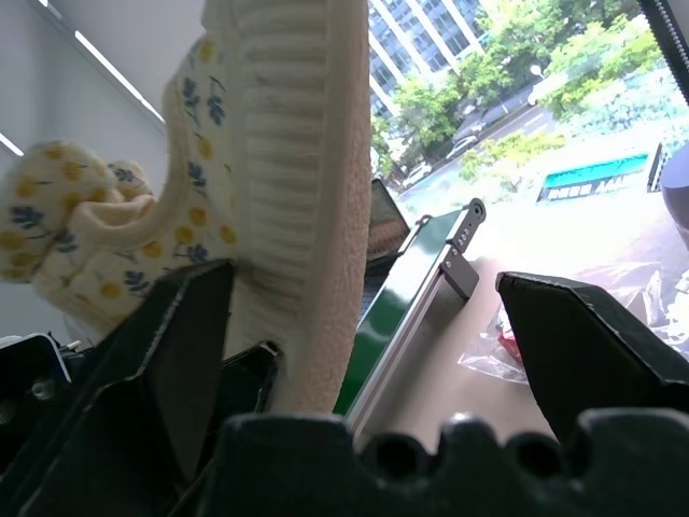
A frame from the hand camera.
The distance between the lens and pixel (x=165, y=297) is 7 cm.
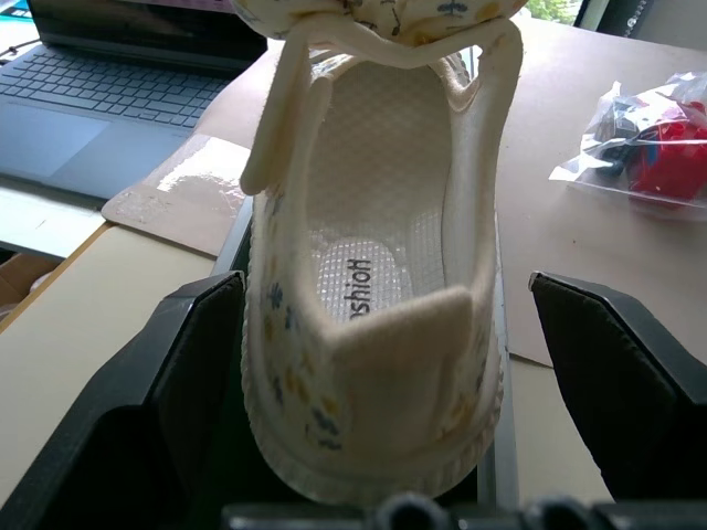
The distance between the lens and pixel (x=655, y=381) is 6 cm.
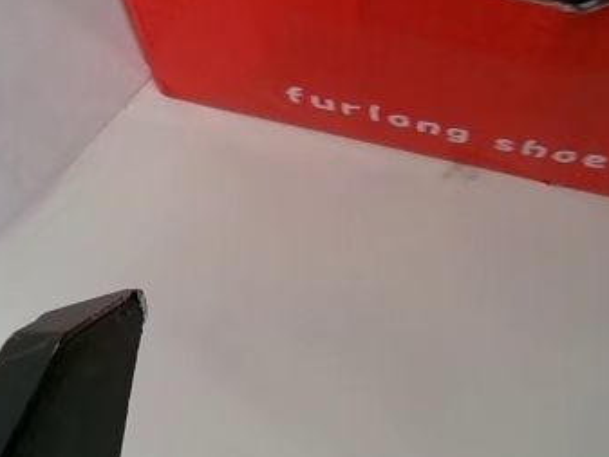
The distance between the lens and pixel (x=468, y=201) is 21 cm.
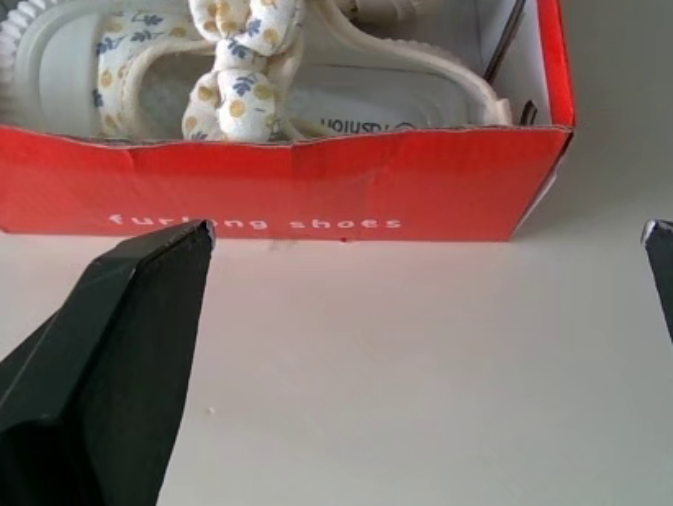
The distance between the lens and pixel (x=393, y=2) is 23 cm.
